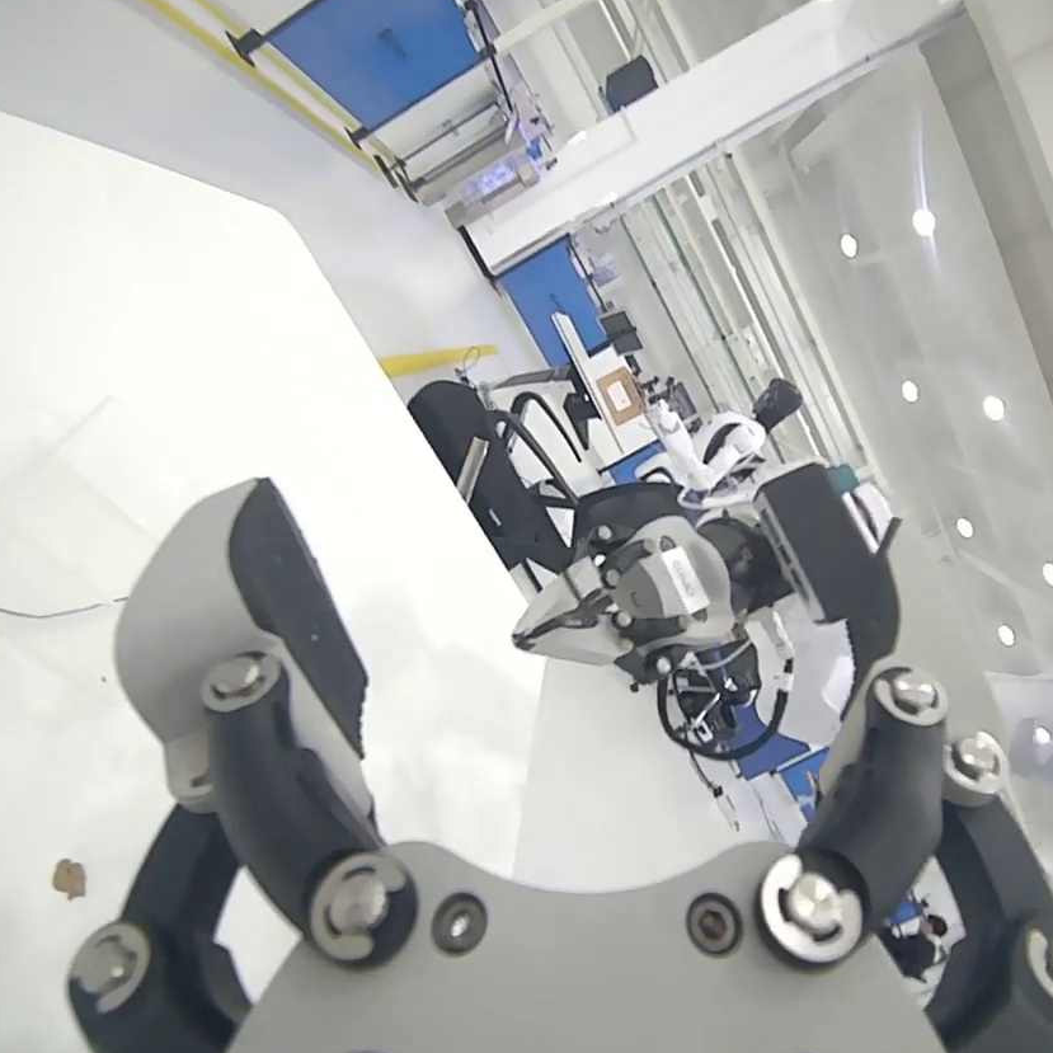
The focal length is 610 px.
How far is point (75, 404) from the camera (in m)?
0.29
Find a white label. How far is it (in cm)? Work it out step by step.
Position in the image: (680, 564)
Edges: (672, 548), (699, 610)
Size in pixels = sqrt((699 - 672)^2 + (610 - 548)^2) = 68 px
Real size ≈ 3.6 cm
Distance = focal length * real size / size in pixels = 610 * 3.6 / 68 = 32.3 cm
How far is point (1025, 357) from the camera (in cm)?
400.2
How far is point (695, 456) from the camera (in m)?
2.59
